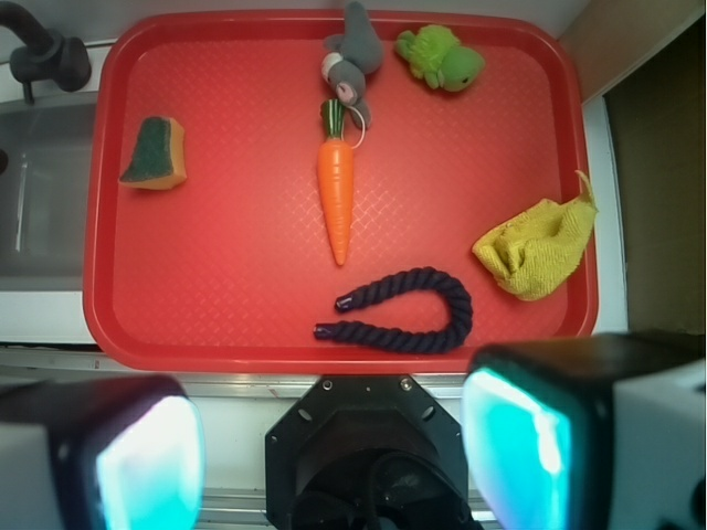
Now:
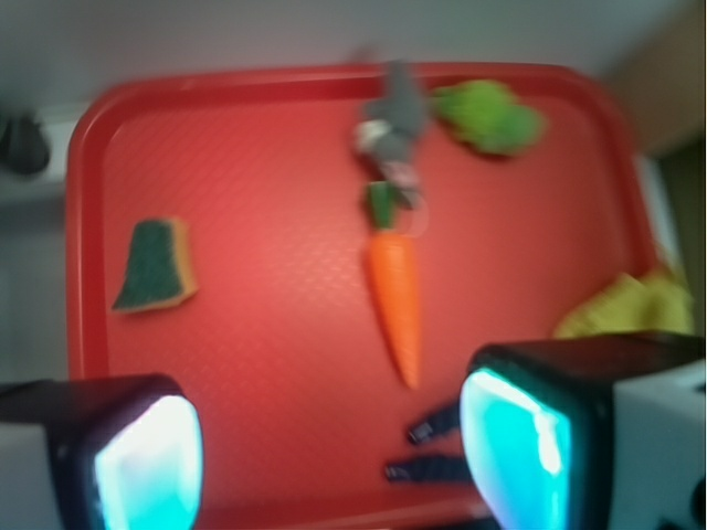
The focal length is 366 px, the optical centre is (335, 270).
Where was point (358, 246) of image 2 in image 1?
[313, 154]
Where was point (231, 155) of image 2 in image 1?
[224, 77]
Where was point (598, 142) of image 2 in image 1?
[544, 88]
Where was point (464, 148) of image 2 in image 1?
[416, 83]
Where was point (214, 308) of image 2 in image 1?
[198, 192]
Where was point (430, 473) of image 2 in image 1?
[349, 336]
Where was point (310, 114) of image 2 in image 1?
[290, 49]
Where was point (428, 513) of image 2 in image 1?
[342, 367]
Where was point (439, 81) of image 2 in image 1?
[400, 26]
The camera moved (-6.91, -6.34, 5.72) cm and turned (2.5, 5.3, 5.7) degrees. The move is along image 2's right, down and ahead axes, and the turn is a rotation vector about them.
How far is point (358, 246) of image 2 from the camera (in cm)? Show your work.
In image 1: (313, 154)
Lens distortion: small
Without the rotation = (313, 154) rotated by (-2.5, -5.3, -5.7) degrees = (269, 175)
Disparity in x = 269 - 358 = -89 px
Pixels from centre = 269 - 335 = -66 px
Depth = (focal length * move right - pixels from centre * move ahead) / disparity = (366 * (-6.91) - (-66) * 5.72) / (-89) = (-2529.06 - (-377.52)) / (-89) = -2151.54 / (-89) = 24.2 cm
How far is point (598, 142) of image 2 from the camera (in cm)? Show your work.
In image 1: (544, 88)
Lens distortion: too large to triangulate
Estimated depth ≈ 27.6 cm
